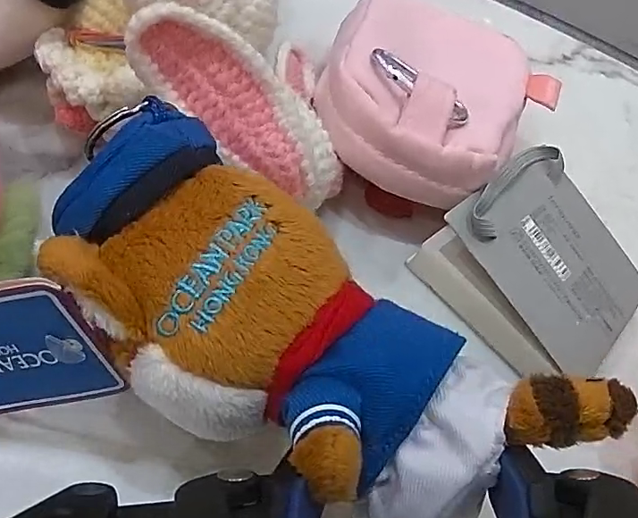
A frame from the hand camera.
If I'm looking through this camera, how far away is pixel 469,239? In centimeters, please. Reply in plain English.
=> The depth of pixel 469,239 is 23 cm.
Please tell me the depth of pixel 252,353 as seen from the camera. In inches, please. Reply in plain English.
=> Pixel 252,353 has a depth from the camera of 5 in.
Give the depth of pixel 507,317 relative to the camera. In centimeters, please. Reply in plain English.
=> Relative to the camera, pixel 507,317 sits at a depth of 23 cm.
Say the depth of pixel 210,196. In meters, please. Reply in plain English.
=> Along the camera's viewing axis, pixel 210,196 is 0.14 m out.
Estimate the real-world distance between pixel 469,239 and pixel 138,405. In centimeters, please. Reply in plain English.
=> Straight-line distance, pixel 469,239 to pixel 138,405: 12 cm.
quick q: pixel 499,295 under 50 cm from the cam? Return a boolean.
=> true
